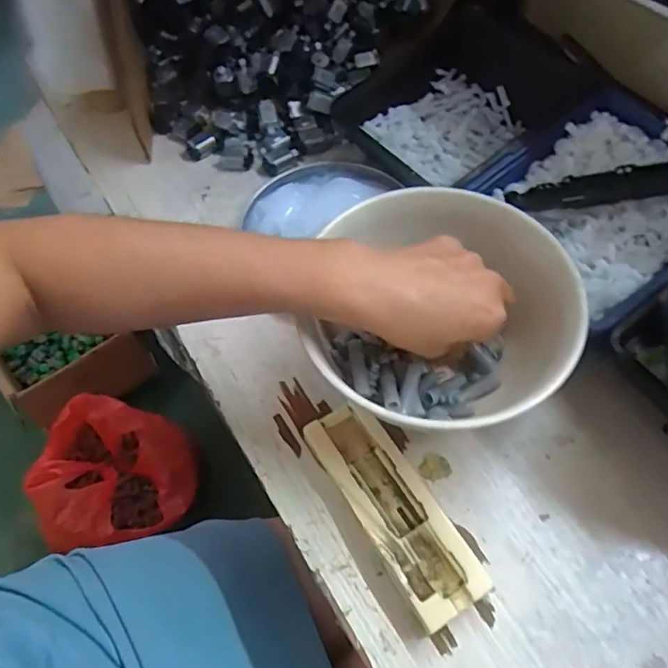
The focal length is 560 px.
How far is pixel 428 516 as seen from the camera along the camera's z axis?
0.33 meters

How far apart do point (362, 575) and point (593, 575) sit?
0.447 feet

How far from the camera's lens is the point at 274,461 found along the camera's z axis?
37.8 cm

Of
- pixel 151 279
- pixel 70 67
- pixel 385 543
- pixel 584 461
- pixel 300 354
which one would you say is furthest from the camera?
pixel 70 67

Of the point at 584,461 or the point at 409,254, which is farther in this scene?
the point at 584,461

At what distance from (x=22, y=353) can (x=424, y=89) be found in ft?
3.11

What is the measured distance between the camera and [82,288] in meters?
0.29

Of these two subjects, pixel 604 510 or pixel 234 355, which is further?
pixel 234 355

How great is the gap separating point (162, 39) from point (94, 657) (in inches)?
21.64

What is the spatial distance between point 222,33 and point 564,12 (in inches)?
11.64

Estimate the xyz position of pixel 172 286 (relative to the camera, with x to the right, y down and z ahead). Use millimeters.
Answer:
(-85, -25, 297)

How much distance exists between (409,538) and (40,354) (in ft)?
3.24

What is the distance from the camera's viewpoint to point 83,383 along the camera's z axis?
1036mm

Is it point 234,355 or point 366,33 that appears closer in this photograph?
point 234,355

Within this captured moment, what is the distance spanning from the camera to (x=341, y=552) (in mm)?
342

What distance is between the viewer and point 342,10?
0.54 metres

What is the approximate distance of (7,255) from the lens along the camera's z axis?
0.887ft

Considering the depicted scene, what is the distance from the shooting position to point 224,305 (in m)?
0.31

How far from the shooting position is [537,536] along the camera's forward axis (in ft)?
1.13

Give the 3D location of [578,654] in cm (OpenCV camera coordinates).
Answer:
(13.5, 17.6, 30.8)

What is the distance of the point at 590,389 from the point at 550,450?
0.170ft

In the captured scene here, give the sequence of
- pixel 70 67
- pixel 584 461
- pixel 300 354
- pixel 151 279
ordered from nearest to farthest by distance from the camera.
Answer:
pixel 151 279, pixel 584 461, pixel 300 354, pixel 70 67

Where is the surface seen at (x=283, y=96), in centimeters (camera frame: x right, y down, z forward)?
(-4.7, -22.1, 52.3)
